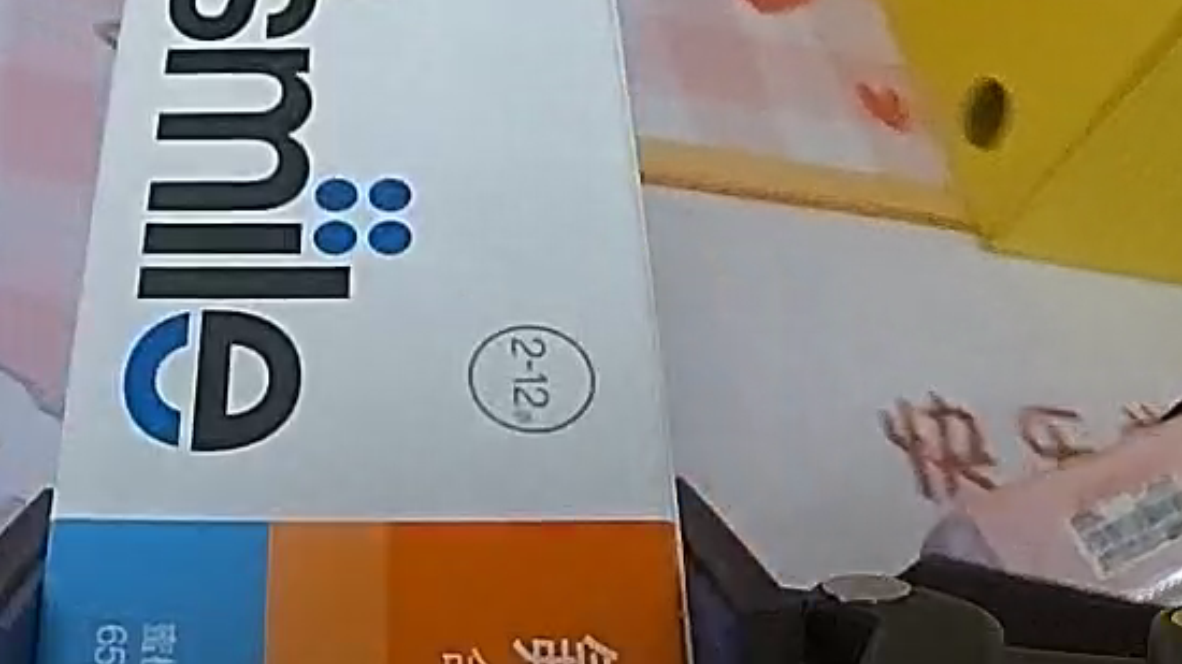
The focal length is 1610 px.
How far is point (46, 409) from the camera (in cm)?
26.1
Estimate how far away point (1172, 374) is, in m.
0.379
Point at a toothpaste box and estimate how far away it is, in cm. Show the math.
Position in the image: (370, 368)
Edge pixels: (66, 416), (668, 412)
Apparent size = sqrt((668 - 66)^2 + (416 - 412)^2) = 602 px
Actual size: about 5.0 cm
Distance = focal length * actual size / apparent size = 1610 * 5.0 / 602 = 13.4 cm
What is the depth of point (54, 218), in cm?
28.9
